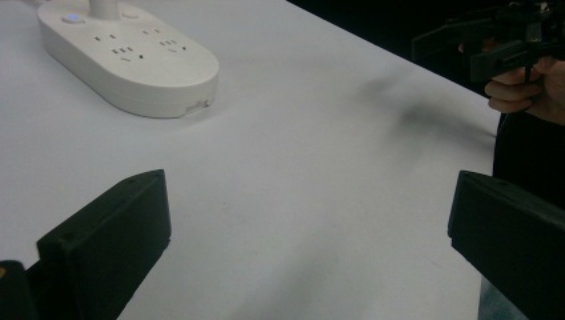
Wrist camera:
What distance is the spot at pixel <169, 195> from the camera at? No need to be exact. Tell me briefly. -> 185 mm from the camera.
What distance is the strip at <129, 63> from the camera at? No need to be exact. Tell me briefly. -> 224 mm from the camera.
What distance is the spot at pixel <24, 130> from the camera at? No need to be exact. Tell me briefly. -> 190 mm from the camera.
